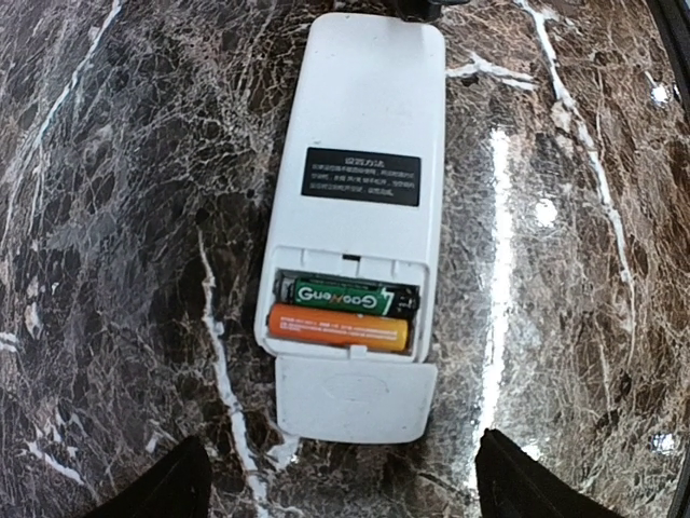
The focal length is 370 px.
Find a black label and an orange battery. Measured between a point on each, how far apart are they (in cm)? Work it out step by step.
Black label: at (346, 175), depth ≈ 11.4 cm
Orange battery: at (307, 324), depth ≈ 11.1 cm
Offset in the image plane ≈ 4.8 cm
Depth offset = 11.4 - 11.1 = 0.3 cm
Total distance = √(offset in the image plane² + depth offset²) = √(4.8² + 0.3²) = 4.8 cm
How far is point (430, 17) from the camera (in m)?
0.122
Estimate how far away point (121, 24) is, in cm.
14.9
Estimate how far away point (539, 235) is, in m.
0.128
